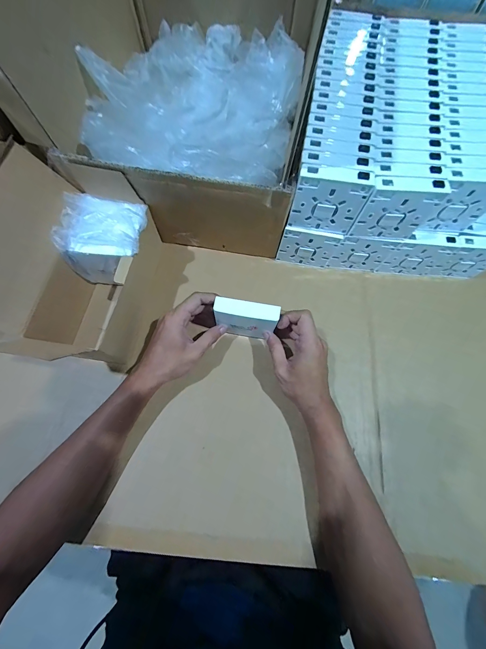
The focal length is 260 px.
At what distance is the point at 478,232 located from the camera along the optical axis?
0.391 m

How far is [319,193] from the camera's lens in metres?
0.320

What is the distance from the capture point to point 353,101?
1.109 feet

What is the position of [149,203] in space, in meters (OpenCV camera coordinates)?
(-0.133, -0.172, 0.371)

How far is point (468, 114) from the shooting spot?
34.0 cm

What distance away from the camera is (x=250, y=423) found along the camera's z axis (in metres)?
0.380

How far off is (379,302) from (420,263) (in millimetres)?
87

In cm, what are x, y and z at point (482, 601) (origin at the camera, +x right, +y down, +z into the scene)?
(86.2, 99.3, 94.0)

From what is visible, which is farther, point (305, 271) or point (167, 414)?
point (305, 271)

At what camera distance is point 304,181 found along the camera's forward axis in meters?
0.307

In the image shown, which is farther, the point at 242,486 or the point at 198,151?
the point at 242,486

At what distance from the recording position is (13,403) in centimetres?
37.0

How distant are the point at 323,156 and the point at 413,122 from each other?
0.136 metres

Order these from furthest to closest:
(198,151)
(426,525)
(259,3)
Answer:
(259,3) > (426,525) > (198,151)

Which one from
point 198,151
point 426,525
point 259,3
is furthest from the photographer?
point 259,3

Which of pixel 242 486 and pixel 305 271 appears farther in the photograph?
pixel 305 271

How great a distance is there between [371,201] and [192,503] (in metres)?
0.442

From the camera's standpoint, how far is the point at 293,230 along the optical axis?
0.386 metres

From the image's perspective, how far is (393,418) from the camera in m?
0.389

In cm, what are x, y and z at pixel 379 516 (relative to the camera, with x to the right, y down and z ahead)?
(15.7, 22.2, 30.3)

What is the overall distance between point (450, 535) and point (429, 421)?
5.51 inches

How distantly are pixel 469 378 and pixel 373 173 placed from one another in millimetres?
398

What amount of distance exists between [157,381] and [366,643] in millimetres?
348
